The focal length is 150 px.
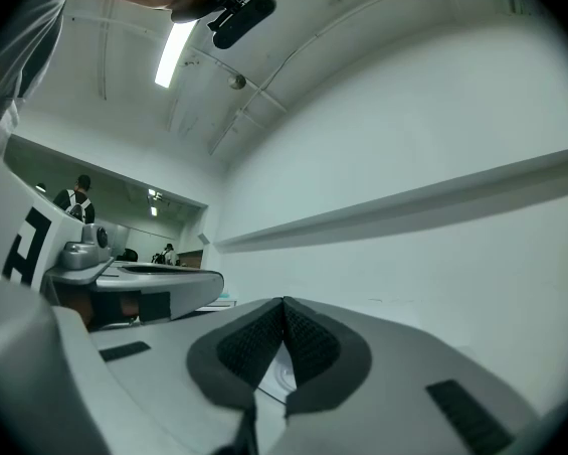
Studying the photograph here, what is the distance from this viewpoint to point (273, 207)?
126.1 cm

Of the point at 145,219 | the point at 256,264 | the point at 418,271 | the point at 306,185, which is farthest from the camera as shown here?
the point at 145,219

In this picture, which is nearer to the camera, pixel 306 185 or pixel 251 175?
pixel 306 185

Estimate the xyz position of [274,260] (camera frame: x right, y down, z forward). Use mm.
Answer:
(-80, 288, 1317)

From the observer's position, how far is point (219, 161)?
2.651 metres

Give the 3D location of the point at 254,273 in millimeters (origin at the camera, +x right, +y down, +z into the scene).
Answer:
(-295, 464, 1490)

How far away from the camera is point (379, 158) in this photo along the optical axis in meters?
0.680

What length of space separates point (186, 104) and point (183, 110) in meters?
0.138

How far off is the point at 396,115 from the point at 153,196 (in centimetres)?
542.7

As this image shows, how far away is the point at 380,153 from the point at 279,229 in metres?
0.888

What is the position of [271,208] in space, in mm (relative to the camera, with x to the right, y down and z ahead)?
(-103, -158, 1280)

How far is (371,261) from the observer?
736 millimetres

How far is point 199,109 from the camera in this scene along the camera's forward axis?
1701 mm

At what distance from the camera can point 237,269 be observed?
1772mm

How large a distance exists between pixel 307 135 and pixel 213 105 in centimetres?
156.3

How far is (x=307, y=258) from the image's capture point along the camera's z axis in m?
1.064

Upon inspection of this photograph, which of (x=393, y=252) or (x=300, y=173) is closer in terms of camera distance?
(x=393, y=252)

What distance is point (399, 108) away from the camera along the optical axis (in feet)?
2.021

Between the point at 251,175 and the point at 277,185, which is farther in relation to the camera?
the point at 251,175

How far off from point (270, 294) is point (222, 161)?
2.588m

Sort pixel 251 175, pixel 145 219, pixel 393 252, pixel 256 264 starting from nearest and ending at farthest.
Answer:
pixel 393 252, pixel 256 264, pixel 251 175, pixel 145 219

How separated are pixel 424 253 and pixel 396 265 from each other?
0.481 feet

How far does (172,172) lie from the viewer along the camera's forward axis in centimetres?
206.1
